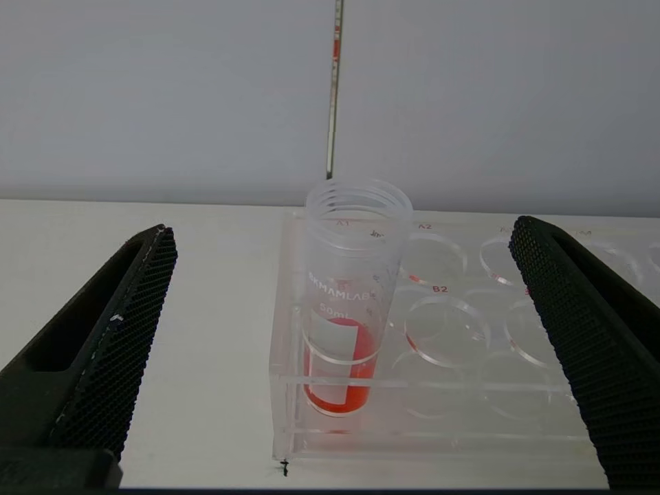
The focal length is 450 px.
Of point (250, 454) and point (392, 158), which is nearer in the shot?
point (250, 454)

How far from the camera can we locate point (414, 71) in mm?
269

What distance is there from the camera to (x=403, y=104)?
11.15 inches

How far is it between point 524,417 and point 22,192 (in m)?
0.355

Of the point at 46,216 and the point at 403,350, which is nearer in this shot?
the point at 403,350

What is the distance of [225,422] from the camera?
0.202 m

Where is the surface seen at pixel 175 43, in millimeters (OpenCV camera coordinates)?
(-88, -116, 252)

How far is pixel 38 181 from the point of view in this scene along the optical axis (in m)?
0.312

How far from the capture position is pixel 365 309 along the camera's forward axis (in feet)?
0.482

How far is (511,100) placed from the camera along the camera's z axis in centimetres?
28.4

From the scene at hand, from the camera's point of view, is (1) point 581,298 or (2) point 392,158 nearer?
(1) point 581,298

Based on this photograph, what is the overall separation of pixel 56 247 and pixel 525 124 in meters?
0.312

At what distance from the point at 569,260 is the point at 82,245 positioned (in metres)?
0.277

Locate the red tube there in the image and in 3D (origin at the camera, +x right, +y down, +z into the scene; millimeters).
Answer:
[350, 302], at (7, 18, 144)

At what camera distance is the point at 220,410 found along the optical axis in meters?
0.206

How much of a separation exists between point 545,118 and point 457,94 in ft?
0.204

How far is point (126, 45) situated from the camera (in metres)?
0.251

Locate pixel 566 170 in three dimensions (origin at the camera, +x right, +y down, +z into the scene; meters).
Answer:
(0.166, -0.054, 0.321)
